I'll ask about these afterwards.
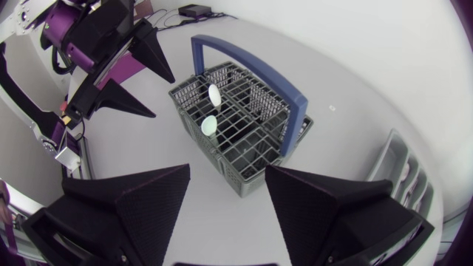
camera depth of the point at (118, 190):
1.9 inches
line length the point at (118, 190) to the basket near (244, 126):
8.4 inches
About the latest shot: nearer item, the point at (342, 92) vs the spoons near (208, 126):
the spoons near (208, 126)
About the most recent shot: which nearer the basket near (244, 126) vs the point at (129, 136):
the basket near (244, 126)
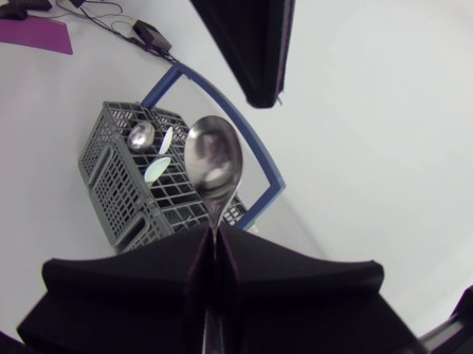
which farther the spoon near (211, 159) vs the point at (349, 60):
the point at (349, 60)
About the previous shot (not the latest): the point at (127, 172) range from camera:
12.8 inches
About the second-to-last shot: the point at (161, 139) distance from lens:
14.8 inches
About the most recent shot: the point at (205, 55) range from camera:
37.2 inches
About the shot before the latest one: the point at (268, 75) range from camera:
6.3 inches
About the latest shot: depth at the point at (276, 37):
3.5 inches
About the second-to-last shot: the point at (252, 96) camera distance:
11.1 inches
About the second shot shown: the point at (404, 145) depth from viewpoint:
23.7 inches
